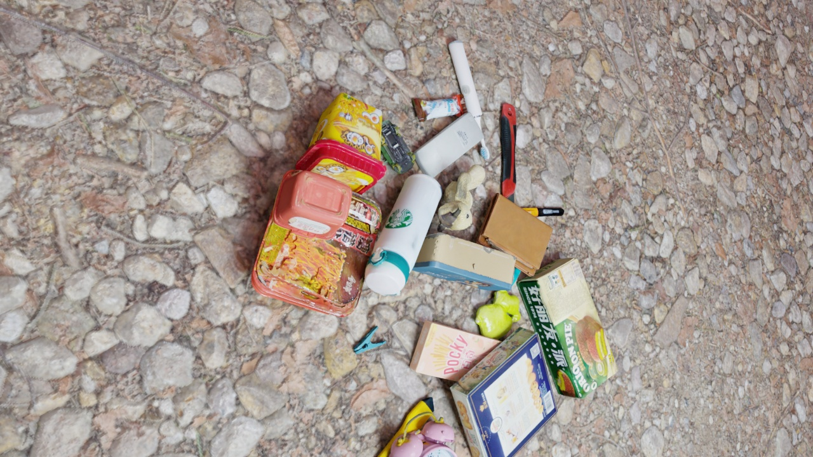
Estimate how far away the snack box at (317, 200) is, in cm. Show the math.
Edge pixels: (276, 195), (347, 216)
Physical size ≈ 9.8 cm
Apparent size = √((347 - 276)² + (216 - 195)²) = 74 px
Focal length ≈ 580 px
Distance = focal length · physical size / apparent size = 580 · 9.8 / 74 = 76.8 cm
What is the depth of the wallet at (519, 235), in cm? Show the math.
Edge pixels: (485, 217), (544, 255)
Physical size ≈ 12.7 cm
Apparent size = √((544 - 485)² + (255 - 217)²) = 70 px
Distance = focal length · physical size / apparent size = 580 · 12.7 / 70 = 105.2 cm
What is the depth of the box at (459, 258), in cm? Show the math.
Edge pixels: (420, 249), (516, 278)
Physical size ≈ 16.8 cm
Apparent size = √((516 - 420)² + (278 - 249)²) = 100 px
Distance = focal length · physical size / apparent size = 580 · 16.8 / 100 = 97.4 cm
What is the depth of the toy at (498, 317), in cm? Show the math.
Edge pixels: (517, 296), (480, 333)
Physical size ≈ 9.2 cm
Apparent size = √((517 - 480)² + (333 - 296)²) = 52 px
Distance = focal length · physical size / apparent size = 580 · 9.2 / 52 = 102.6 cm
